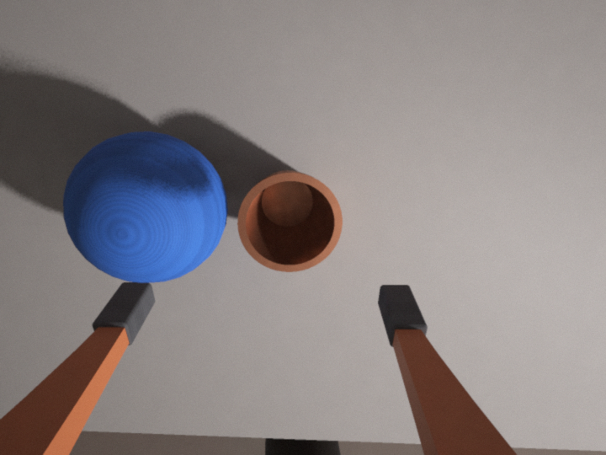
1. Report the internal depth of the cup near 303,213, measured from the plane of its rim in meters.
0.038 metres
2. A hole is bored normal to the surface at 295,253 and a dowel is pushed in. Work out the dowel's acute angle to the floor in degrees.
9°
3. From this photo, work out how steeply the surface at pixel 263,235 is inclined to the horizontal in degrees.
81°
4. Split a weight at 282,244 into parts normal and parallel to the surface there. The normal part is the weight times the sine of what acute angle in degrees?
9°
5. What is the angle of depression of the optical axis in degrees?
70°
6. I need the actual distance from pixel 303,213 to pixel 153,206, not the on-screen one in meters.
0.088 metres
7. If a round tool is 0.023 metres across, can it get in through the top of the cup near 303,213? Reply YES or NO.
YES
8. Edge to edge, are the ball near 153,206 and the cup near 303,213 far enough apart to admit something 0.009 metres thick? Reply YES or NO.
NO
